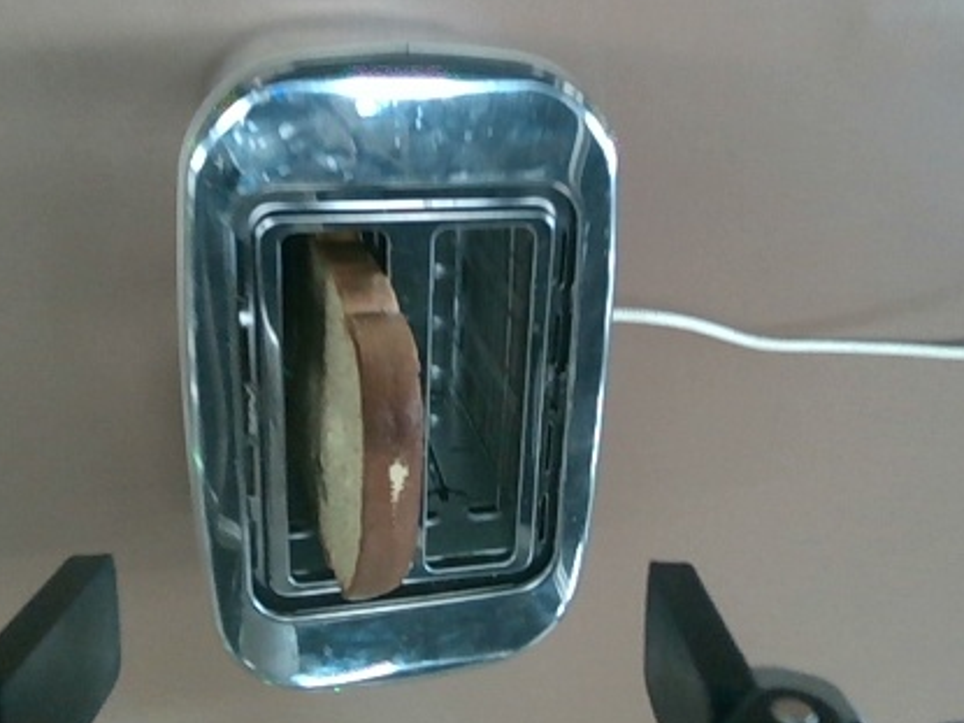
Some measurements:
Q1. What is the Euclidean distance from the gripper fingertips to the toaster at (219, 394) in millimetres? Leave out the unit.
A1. 160

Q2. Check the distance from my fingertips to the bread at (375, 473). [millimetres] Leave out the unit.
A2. 105

